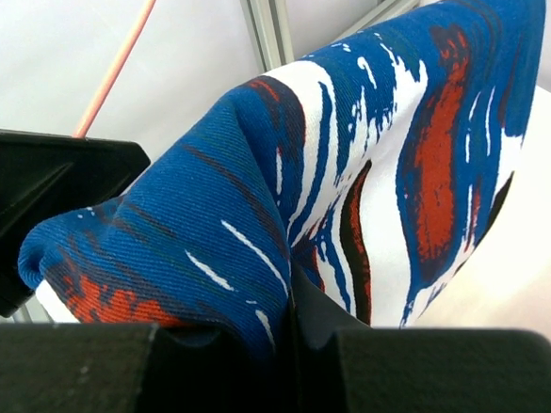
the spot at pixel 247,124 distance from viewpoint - 9.9 centimetres
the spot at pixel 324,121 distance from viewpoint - 11.8 centimetres
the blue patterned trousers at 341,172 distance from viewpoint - 13.1 centimetres
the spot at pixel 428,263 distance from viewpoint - 18.5 centimetres
